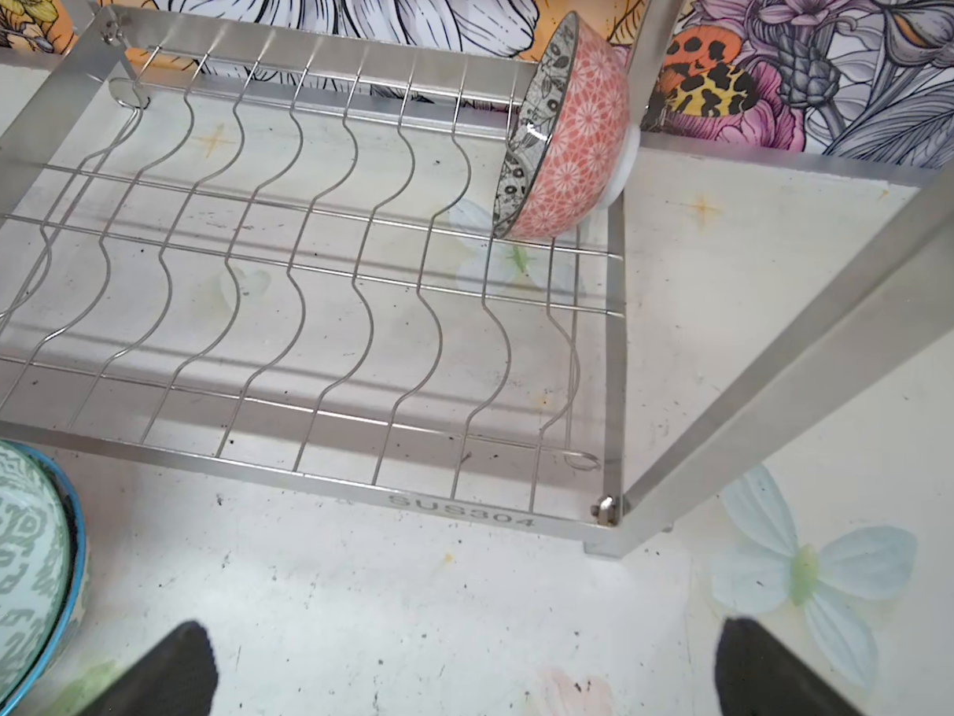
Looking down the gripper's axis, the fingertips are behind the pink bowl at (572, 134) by 0.207 meters.
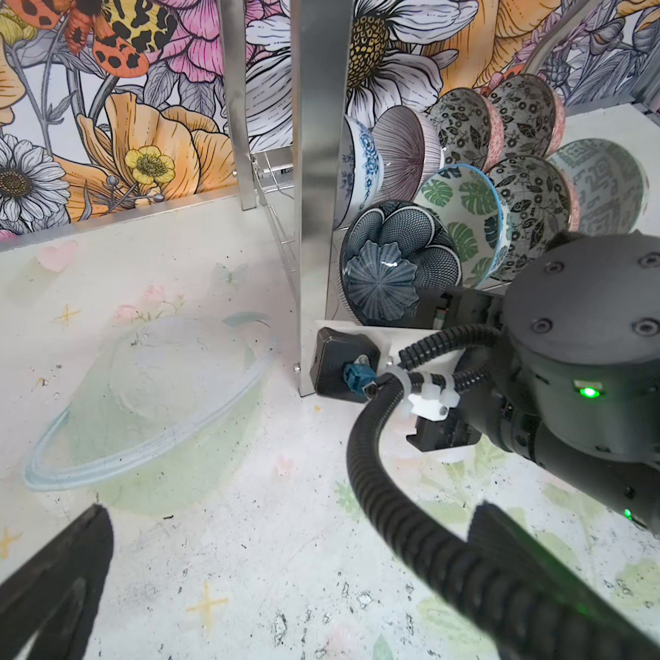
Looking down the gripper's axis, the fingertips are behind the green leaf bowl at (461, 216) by 0.337 meters.
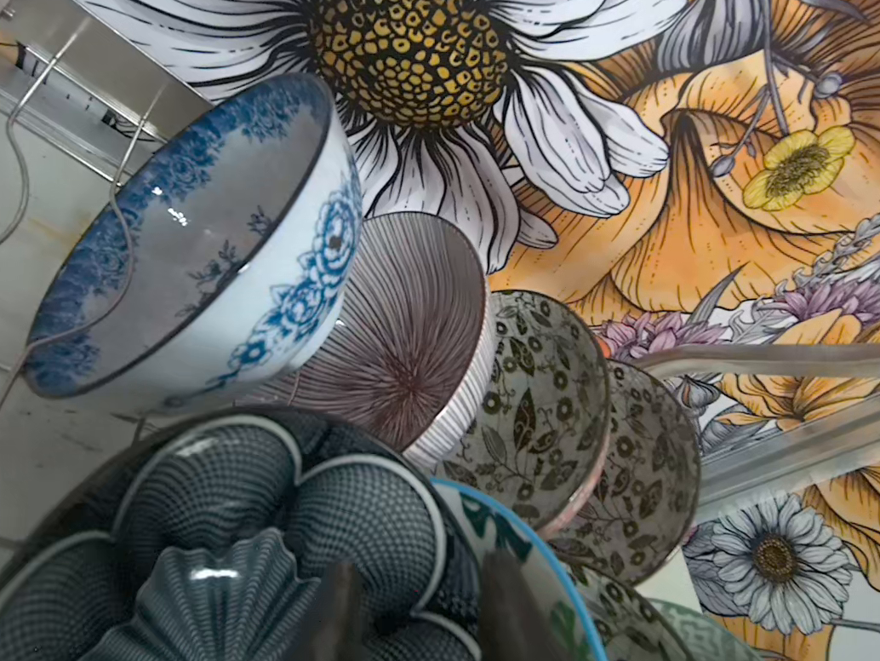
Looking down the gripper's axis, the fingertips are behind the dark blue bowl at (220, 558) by 0.043 meters.
